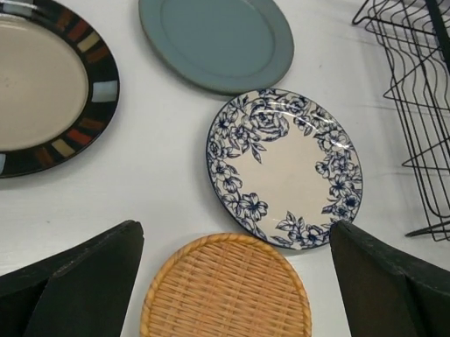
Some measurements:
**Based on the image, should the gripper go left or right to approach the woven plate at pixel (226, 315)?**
left

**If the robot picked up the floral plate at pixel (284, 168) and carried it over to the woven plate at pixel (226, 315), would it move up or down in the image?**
down

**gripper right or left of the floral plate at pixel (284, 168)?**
left

